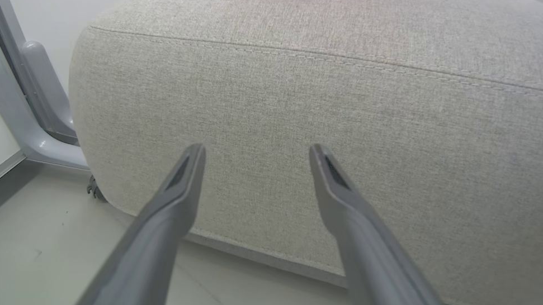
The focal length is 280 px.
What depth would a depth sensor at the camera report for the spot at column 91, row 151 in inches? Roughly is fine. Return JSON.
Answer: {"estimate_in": 11}
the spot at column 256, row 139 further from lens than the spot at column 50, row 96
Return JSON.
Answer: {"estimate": false}
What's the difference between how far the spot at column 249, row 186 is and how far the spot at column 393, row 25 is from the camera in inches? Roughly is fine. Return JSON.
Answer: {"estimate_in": 2}
